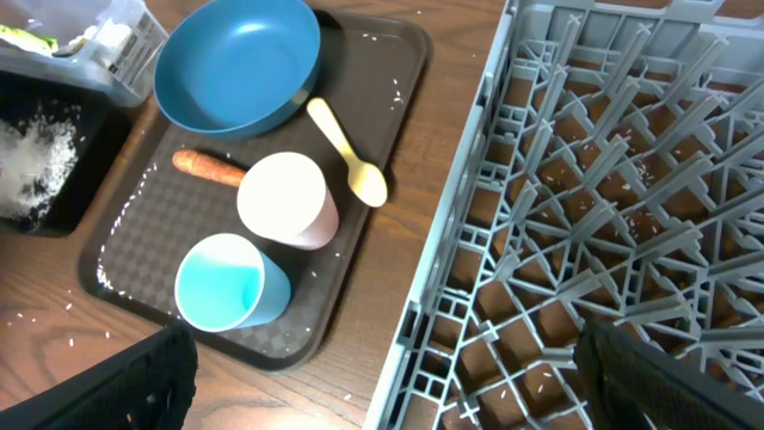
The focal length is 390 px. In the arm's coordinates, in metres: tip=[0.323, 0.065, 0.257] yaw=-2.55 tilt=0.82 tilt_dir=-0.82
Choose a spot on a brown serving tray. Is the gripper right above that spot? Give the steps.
Brown serving tray: at (119, 281)
Where the gripper would land: (432, 364)
Error right in the picture ≈ -0.333 m
Error up in the picture ≈ 0.083 m
Picture right, in the arm's axes = (cos(yaw), sin(yaw)) = (cos(-2.55), sin(-2.55)) = (-0.830, -0.558)
Picture up, in the arm's axes = (-sin(yaw), cos(yaw)) = (0.558, -0.830)
Move = error right × picture right + error up × picture up = -0.333 × (-0.830, -0.558) + 0.083 × (0.558, -0.830) = (0.323, 0.117) m
New position = tip + move = (0.323, 0.065) + (0.323, 0.117) = (0.646, 0.182) m
Distance to move = √(0.323² + 0.117²) = 0.344 m
Lined up (within 0.02 m)? 0.344 ≥ 0.02, so no
